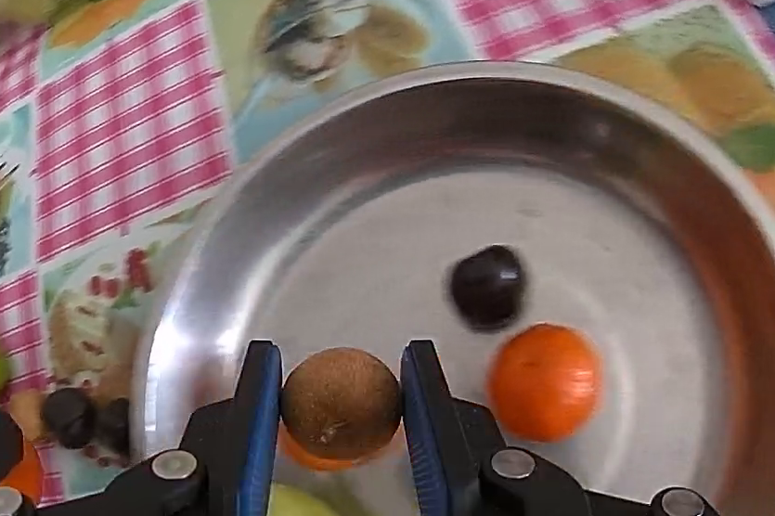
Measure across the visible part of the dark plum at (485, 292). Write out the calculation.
Real span ~ 2.7 cm
Edge pixels: (454, 308), (526, 272)
Span in the image = sqrt((526 - 454)**2 + (308 - 272)**2) = 80 px
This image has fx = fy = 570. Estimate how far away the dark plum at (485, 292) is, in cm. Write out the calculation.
Depth = focal length * real span / span in the image = 570 * 2.7 / 80 = 19.2 cm
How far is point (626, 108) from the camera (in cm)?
17.5
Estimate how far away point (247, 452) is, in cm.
8.5
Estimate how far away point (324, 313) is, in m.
0.218
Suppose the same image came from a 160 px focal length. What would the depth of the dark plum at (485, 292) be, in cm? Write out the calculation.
Depth = focal length * real span / span in the image = 160 * 2.7 / 80 = 5.4 cm
